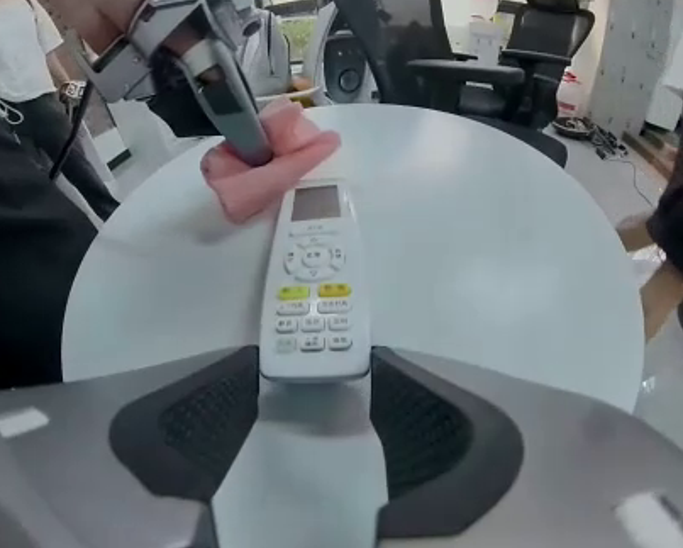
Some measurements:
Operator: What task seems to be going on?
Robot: A white remote is being held while a pink cloth is used, seemingly to wipe it.
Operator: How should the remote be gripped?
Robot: Gently, by its sides
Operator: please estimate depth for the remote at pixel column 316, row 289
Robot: About 12.7 centimeters
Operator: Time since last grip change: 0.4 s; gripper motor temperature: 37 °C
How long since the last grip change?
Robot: The last grip change was 0.4 s ago.
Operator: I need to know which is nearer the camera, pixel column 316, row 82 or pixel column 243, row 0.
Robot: Pixel column 243, row 0
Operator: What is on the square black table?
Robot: The table is round and white, not square and black
